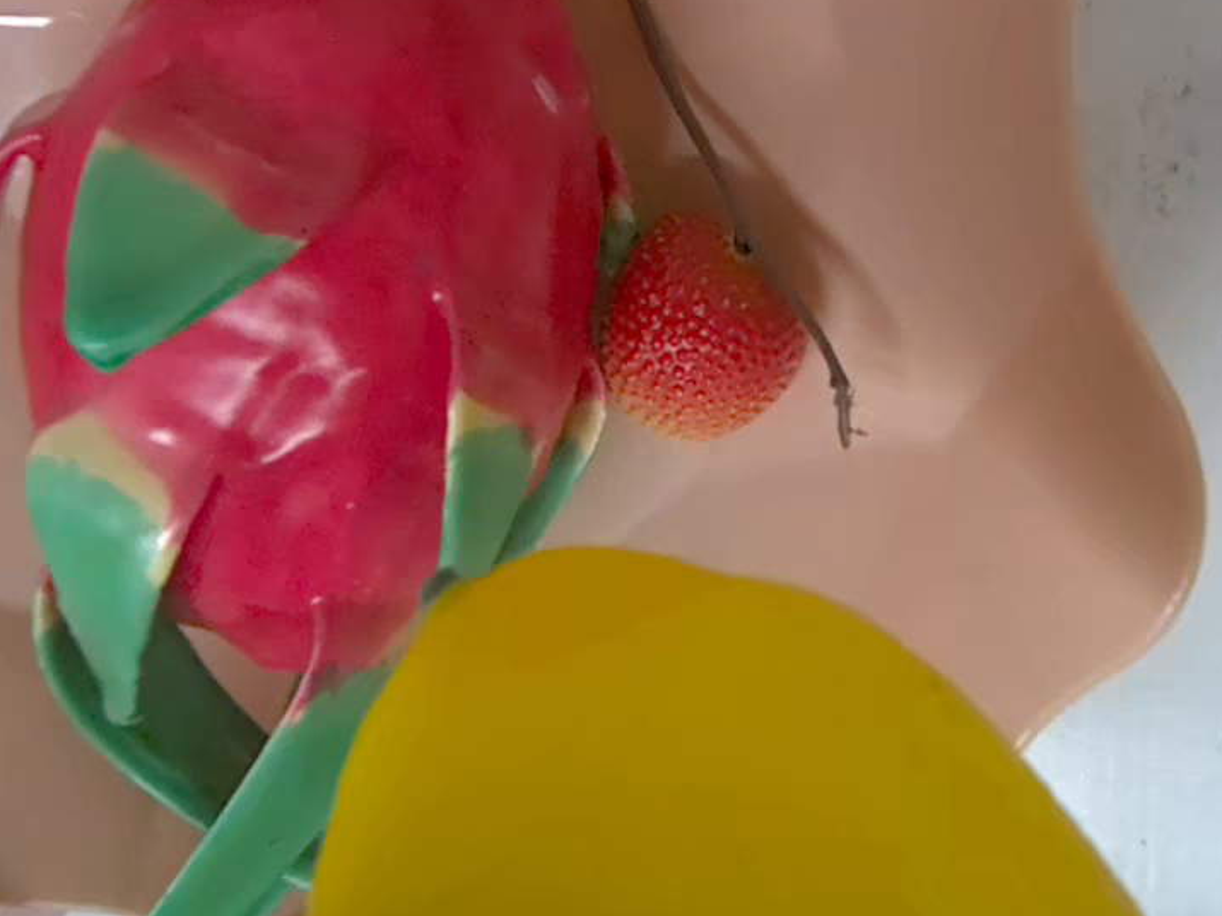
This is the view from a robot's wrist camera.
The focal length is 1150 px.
I need the width of the small strawberry. Reply in plain English.
=> Measured across, the small strawberry comes to 3.7 centimeters.
Depth estimate for the small strawberry, please. Reply in plain English.
=> The small strawberry has a depth from the camera of 20.5 centimeters.
